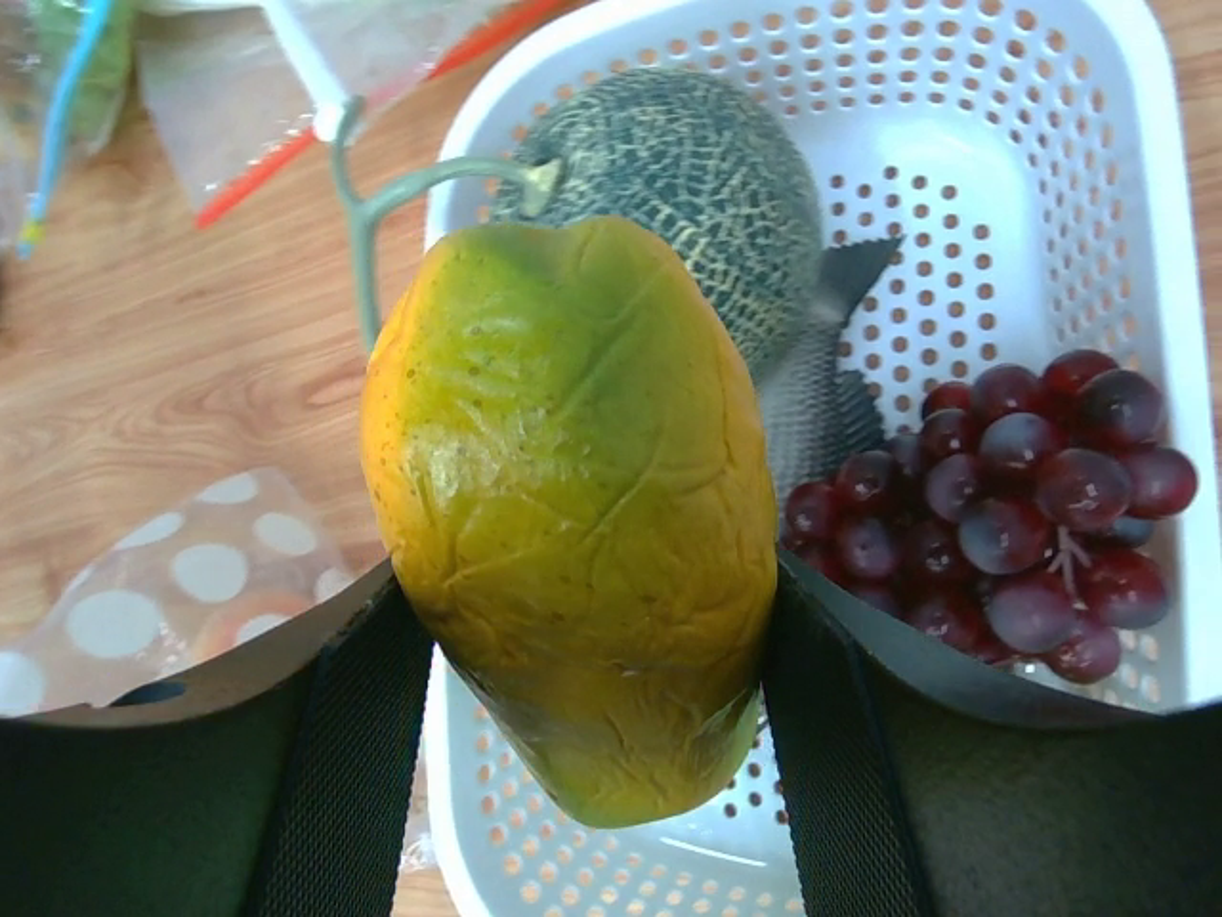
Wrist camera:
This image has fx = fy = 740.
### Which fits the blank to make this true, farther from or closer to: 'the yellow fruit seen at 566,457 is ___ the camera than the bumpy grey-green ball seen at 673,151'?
Closer to.

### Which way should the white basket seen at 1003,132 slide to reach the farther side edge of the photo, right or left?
Left.

